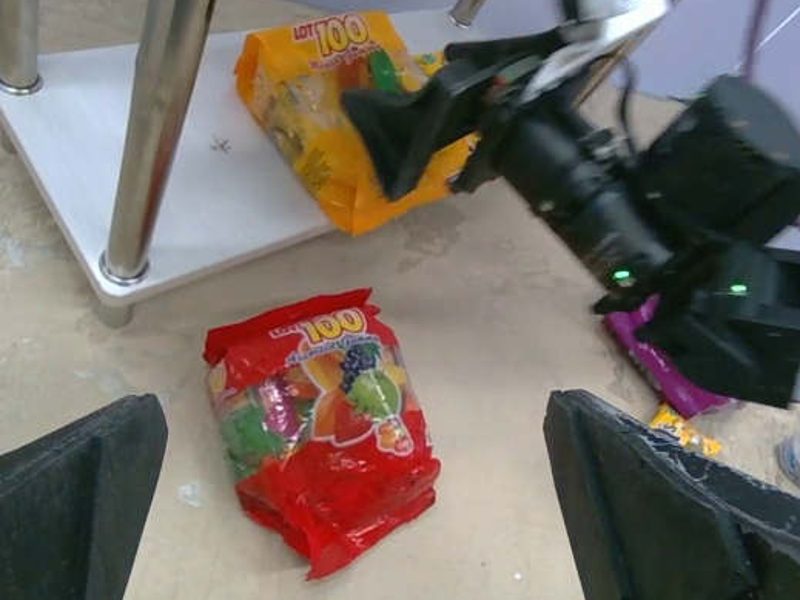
Teleop here, how wide is the red bag so I can set the jaws?
Options: 9.1 cm | 6.3 cm | 13.1 cm
Answer: 13.1 cm
At what distance from the camera does the red bag appear?
Options: 43.4 cm | 70.7 cm
Answer: 43.4 cm
I'd like the distance from the camera to the small yellow packet at pixel <335, 54>.
Options: 51.5 cm | 90.7 cm
Answer: 51.5 cm
How far do you reckon the red bag at pixel <335, 465> is from the small yellow packet at pixel <335, 54>?
Options: 148.5 cm | 67.7 cm | 14.1 cm | 30.8 cm
Answer: 30.8 cm
